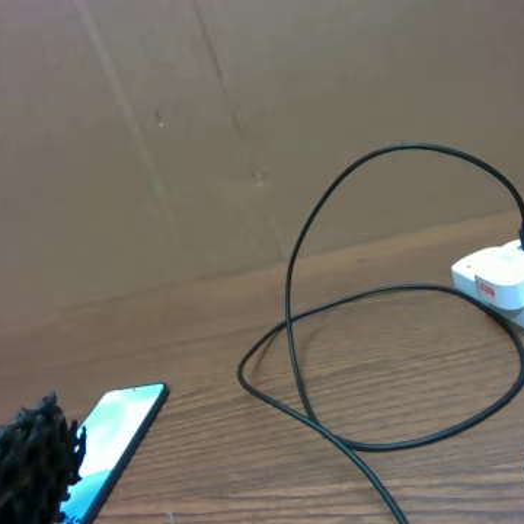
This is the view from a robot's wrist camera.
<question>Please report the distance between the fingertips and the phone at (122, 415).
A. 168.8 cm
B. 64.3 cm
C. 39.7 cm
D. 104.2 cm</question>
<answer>C.</answer>
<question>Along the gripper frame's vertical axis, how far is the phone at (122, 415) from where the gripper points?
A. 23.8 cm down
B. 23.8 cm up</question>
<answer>A.</answer>
